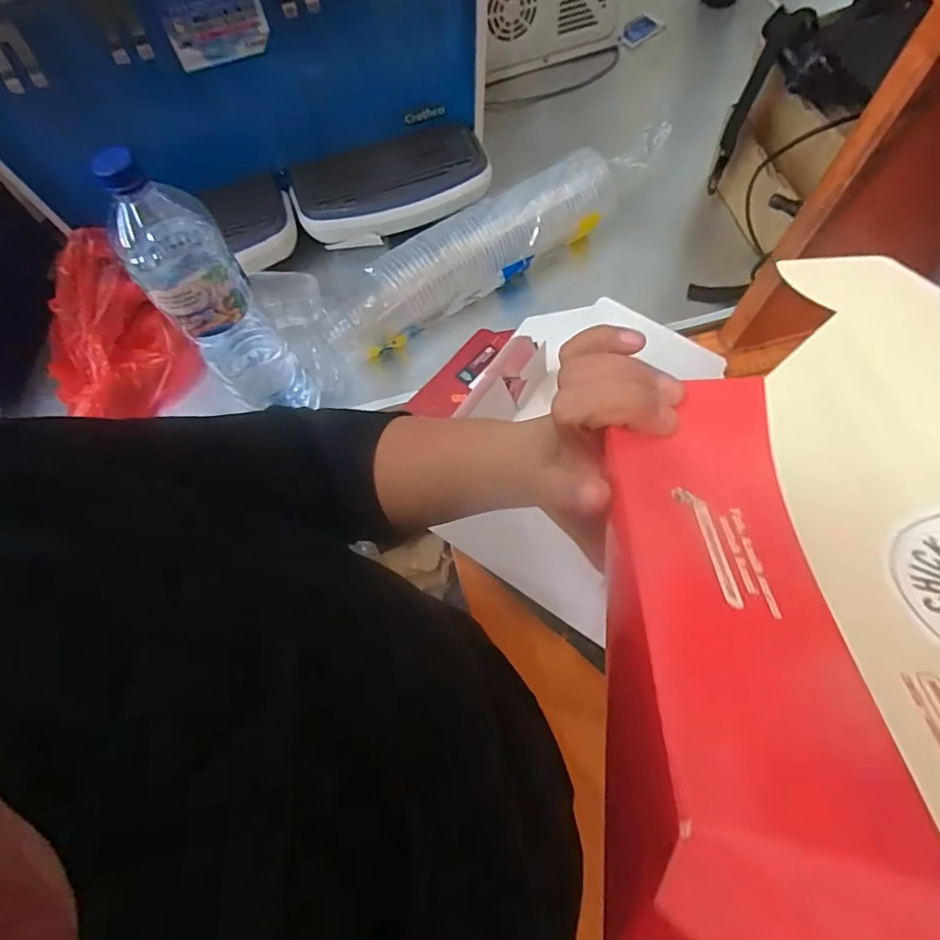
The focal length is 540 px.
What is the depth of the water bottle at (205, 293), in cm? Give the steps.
Endpoints: (108, 148), (269, 407)
Actual size ~ 30.0 cm
Apparent size = sqrt((269 - 108)**2 + (407 - 148)**2) = 305 px
Depth = focal length * actual size / apparent size = 540 * 30.0 / 305 = 53.1 cm
